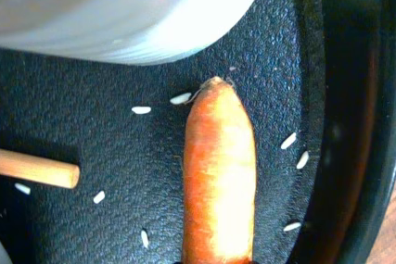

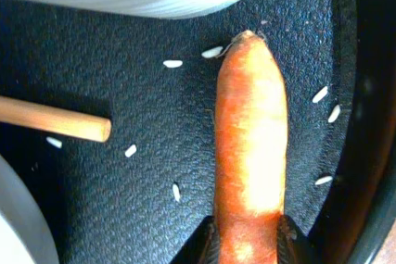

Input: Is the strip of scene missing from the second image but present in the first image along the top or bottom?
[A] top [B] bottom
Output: [A] top
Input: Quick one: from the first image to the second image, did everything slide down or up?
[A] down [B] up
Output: [B] up
